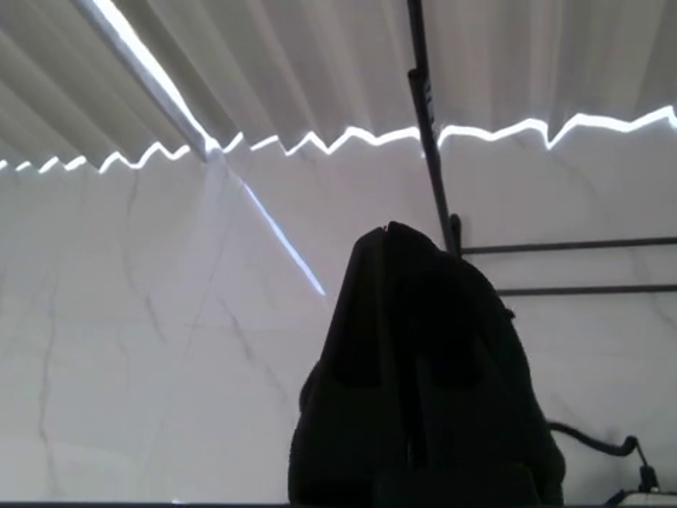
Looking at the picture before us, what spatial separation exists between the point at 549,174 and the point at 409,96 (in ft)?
1.68

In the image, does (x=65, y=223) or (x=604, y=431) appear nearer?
(x=604, y=431)

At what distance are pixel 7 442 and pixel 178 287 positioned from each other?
732 mm

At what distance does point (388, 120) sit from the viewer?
1615 mm

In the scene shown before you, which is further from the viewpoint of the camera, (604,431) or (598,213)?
(598,213)

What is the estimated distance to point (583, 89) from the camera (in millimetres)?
1396

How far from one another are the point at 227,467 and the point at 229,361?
0.31m

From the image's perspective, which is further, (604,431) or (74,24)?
(74,24)

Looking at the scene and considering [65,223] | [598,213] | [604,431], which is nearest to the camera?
[604,431]

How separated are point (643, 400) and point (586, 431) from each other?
0.521 ft

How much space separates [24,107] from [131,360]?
1.14m

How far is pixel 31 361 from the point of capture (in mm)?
1668

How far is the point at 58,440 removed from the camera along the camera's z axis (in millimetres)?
1464

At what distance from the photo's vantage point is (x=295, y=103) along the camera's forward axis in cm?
160.6

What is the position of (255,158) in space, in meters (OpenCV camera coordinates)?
(-0.324, -0.373, 1.814)

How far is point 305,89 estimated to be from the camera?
4.994 ft

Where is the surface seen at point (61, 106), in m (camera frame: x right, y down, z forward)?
(-1.082, -0.576, 1.805)

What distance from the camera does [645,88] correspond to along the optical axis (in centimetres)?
133.7

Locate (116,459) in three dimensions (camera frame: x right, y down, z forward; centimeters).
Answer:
(-66.2, 61.3, 136.8)

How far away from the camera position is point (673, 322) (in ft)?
3.75

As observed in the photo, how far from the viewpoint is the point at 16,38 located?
1548 mm

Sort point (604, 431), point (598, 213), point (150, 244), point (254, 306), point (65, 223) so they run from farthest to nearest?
1. point (65, 223)
2. point (150, 244)
3. point (254, 306)
4. point (598, 213)
5. point (604, 431)

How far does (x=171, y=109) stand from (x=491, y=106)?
114.9 centimetres
